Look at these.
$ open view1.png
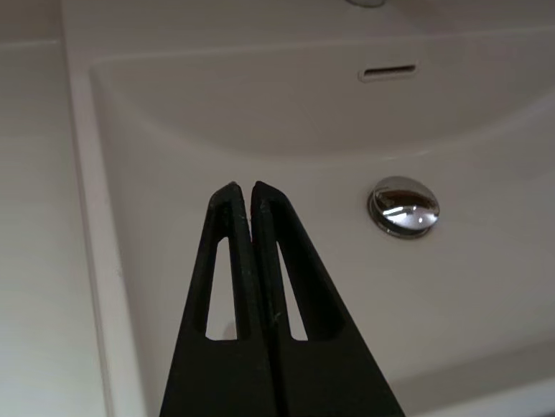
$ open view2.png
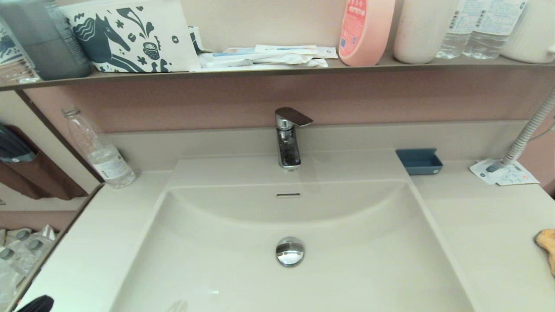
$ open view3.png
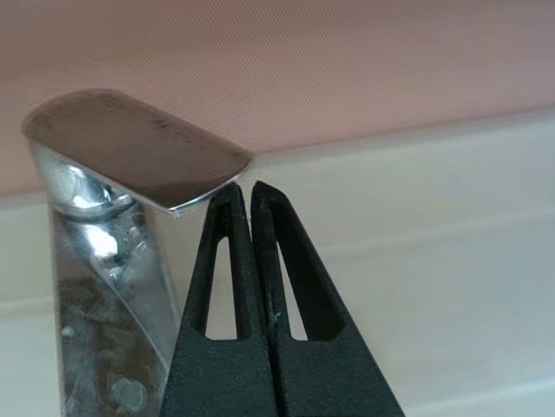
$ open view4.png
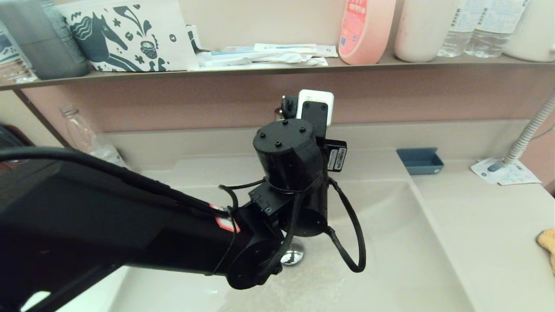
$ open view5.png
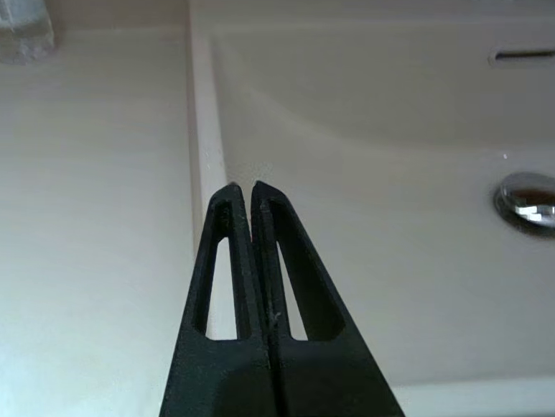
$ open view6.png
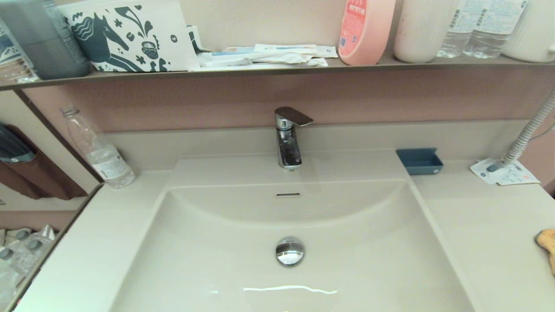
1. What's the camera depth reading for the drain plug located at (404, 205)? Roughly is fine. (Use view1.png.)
19 in
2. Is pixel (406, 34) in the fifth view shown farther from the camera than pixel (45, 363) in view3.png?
Yes
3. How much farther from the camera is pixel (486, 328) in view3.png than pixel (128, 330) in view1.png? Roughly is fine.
2 in
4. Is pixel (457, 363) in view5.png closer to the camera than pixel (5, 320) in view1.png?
No
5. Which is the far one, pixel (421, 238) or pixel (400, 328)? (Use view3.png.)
Pixel (421, 238)
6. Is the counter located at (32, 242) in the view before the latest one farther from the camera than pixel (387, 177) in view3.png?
No
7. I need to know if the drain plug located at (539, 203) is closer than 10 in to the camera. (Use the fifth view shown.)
No
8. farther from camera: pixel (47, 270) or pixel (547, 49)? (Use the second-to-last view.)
Pixel (547, 49)
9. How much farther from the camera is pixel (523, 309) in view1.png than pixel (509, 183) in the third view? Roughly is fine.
4 in
